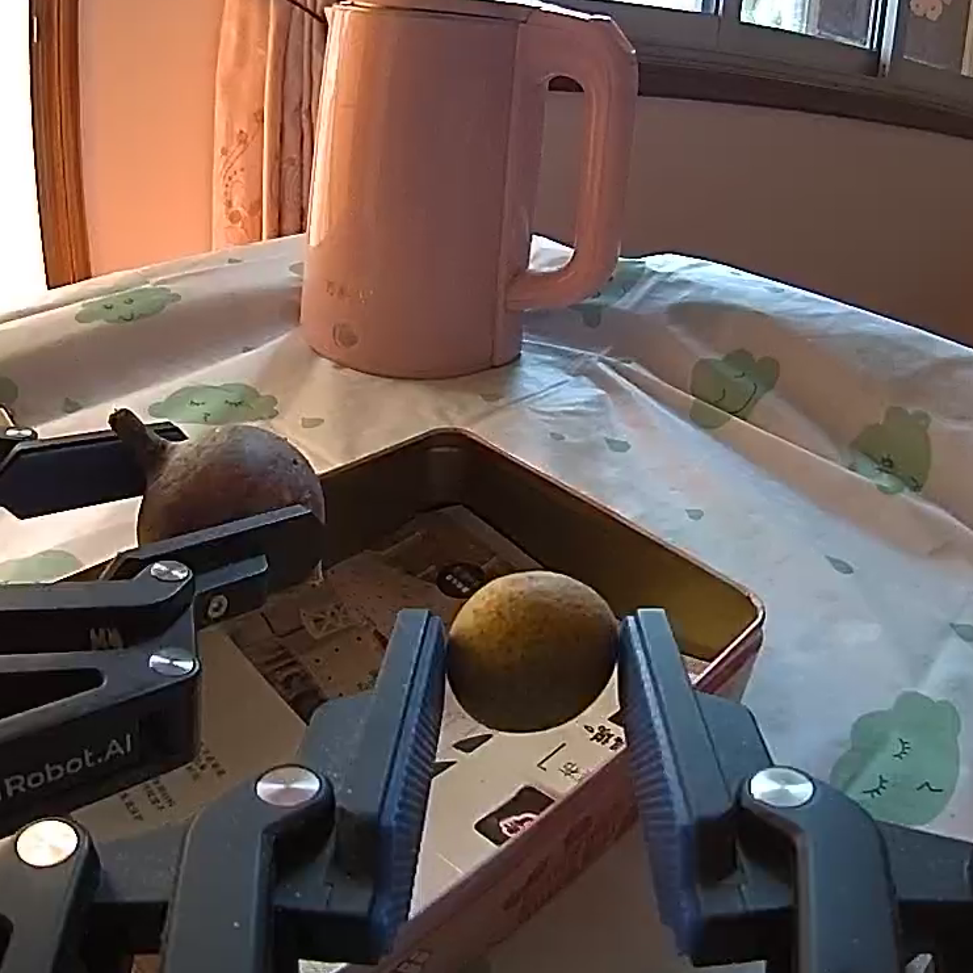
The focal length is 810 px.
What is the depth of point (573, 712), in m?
0.118
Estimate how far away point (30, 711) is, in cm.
9.2
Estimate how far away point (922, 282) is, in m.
1.855
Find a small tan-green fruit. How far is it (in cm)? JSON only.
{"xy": [532, 641], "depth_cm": 11.6}
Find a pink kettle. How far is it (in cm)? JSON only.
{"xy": [431, 108], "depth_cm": 39.0}
